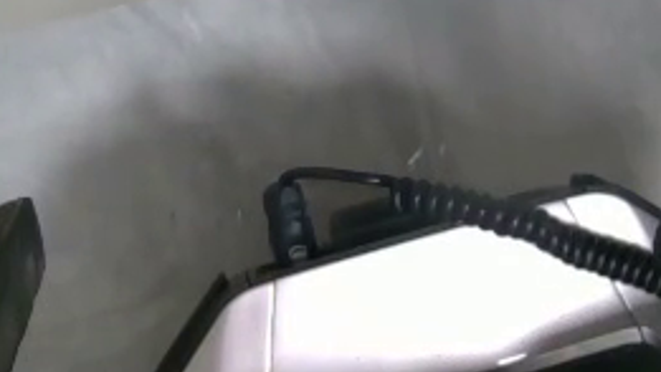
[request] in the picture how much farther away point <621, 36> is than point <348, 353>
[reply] 10.4in
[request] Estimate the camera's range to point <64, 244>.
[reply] 26.8in
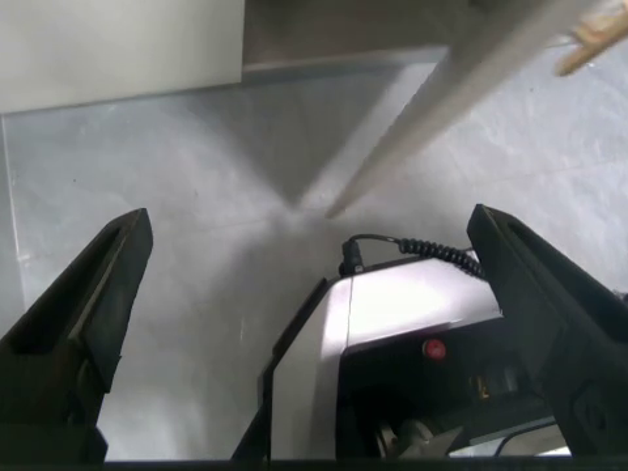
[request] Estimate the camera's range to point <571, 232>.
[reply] 36.3in
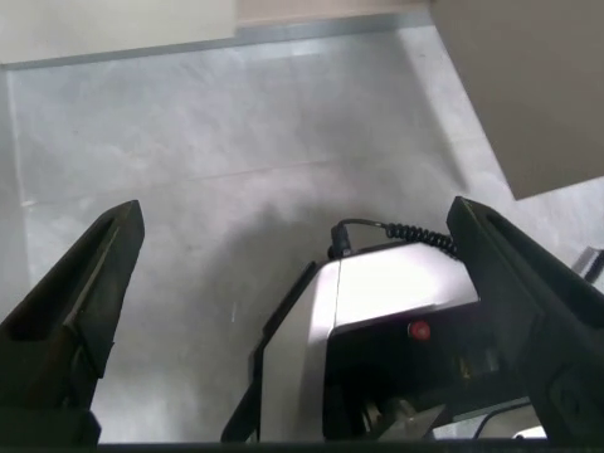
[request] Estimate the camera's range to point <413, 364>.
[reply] 22.4in
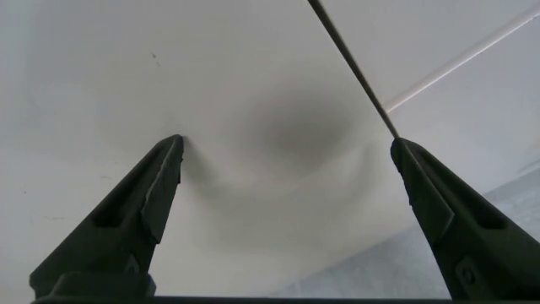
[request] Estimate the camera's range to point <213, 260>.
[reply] 10.9in
